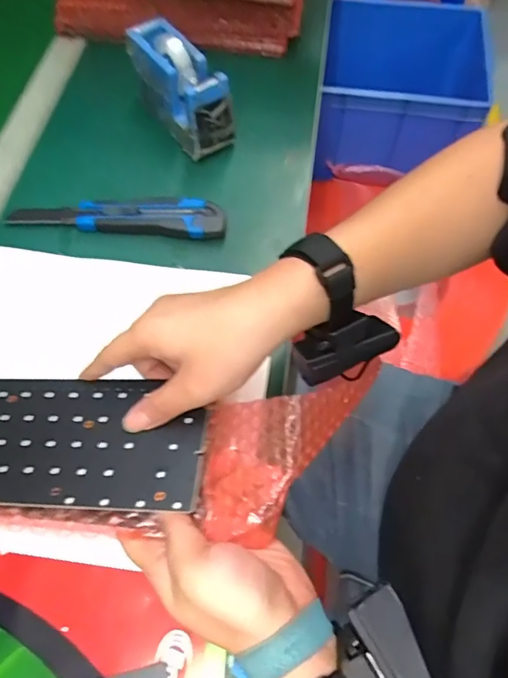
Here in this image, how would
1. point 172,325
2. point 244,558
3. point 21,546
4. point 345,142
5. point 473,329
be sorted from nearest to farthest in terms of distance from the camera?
point 244,558 → point 172,325 → point 21,546 → point 473,329 → point 345,142

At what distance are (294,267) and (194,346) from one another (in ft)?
0.27

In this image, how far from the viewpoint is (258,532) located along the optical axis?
0.31 metres

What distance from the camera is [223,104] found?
0.48m

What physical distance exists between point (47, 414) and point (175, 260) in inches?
7.07

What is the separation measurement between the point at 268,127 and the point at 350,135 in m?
0.78

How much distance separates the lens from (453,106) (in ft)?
3.72

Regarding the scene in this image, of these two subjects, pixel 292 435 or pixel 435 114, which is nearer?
pixel 292 435

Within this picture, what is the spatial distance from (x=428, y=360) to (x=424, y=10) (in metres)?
1.01

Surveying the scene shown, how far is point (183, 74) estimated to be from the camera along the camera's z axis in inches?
19.34

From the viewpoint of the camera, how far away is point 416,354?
42.99 inches

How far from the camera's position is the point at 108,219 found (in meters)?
0.47

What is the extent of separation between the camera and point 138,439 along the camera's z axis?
330 millimetres

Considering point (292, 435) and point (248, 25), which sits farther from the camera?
point (248, 25)

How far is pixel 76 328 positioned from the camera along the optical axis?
0.45 metres

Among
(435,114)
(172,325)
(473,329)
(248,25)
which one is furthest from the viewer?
(435,114)

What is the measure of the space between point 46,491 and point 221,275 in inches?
9.02

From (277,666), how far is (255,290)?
0.21 m

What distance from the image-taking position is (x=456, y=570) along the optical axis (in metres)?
0.30

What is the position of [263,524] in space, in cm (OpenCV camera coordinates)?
(0.6, 11.7, 30.8)

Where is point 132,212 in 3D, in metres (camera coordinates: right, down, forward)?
(-0.118, -0.122, 0.472)

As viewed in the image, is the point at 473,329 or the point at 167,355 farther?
the point at 473,329

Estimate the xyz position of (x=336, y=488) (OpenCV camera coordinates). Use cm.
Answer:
(8.5, 15.4, 50.6)
